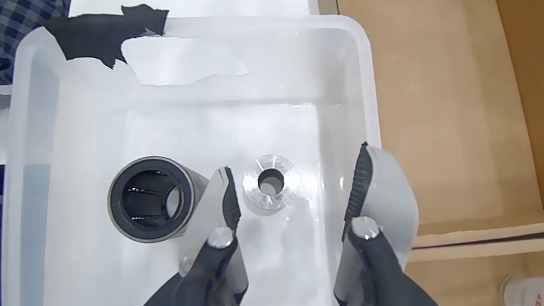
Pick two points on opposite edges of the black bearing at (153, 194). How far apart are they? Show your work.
True size: about 5.1 cm
Edge pixels: (131, 239), (171, 160)
Apparent size = sqrt((171 - 131)^2 + (239 - 160)^2) = 89 px
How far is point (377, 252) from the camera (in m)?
0.081
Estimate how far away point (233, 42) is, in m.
0.164
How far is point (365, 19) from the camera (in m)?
0.267
